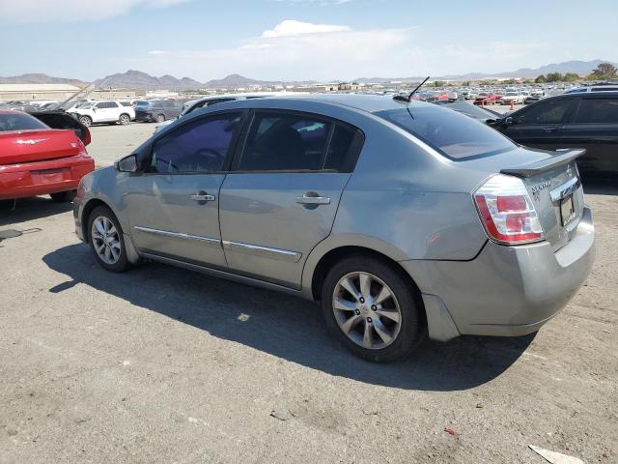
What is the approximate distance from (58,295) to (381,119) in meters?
3.29

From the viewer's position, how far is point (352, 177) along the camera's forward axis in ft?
11.1

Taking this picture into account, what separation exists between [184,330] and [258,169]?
52.0 inches

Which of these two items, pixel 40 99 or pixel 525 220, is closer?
pixel 525 220

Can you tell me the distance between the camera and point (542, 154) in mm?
3709

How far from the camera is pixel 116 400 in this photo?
10.2 ft

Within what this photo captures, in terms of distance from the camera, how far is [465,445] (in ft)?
8.68

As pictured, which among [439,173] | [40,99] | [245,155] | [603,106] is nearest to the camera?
[439,173]

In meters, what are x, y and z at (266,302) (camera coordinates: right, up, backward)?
(-0.36, -0.59, -4.51)

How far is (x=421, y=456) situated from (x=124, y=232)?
351 cm

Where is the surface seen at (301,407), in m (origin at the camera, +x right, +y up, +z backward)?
(-0.04, -0.98, -3.01)

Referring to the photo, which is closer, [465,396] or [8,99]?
[465,396]

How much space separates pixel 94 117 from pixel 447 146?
34.2 metres

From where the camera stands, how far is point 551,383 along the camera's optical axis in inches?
124

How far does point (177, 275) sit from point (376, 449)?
3.13 meters

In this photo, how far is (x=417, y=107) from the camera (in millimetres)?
4000

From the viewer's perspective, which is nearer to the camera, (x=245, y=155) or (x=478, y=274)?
(x=478, y=274)

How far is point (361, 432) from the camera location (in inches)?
109

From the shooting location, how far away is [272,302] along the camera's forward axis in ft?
14.8

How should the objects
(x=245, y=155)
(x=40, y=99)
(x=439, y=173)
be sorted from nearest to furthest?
1. (x=439, y=173)
2. (x=245, y=155)
3. (x=40, y=99)

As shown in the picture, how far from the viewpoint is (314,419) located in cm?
290

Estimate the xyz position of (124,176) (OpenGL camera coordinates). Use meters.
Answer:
(-1.70, 0.51, -4.93)

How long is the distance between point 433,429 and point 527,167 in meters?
1.56
